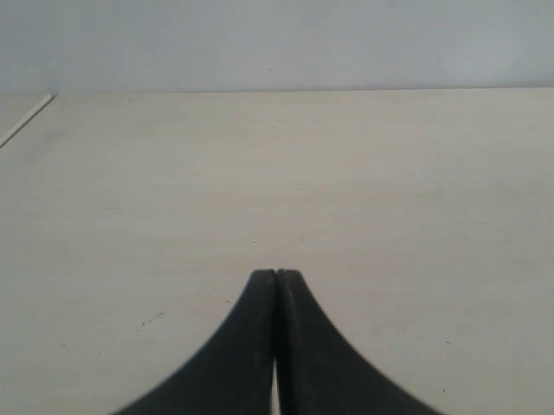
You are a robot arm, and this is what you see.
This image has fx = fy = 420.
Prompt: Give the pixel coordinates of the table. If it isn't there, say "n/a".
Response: [363, 173]

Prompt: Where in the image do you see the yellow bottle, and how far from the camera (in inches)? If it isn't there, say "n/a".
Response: n/a

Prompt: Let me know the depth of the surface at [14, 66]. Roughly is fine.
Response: 26 inches

